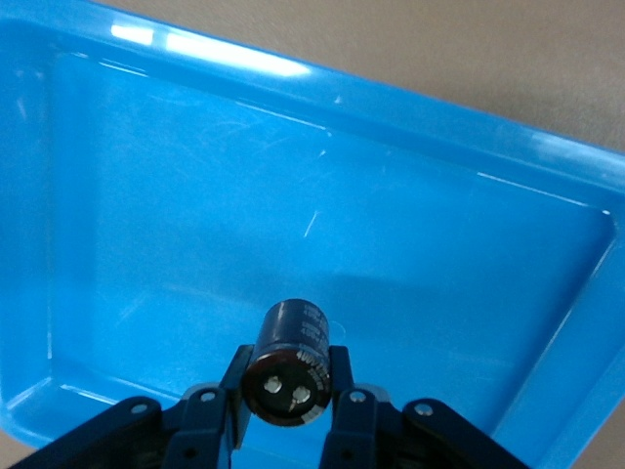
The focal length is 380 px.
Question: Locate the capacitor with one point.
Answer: (290, 364)

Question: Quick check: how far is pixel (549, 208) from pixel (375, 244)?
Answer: 8.5 cm

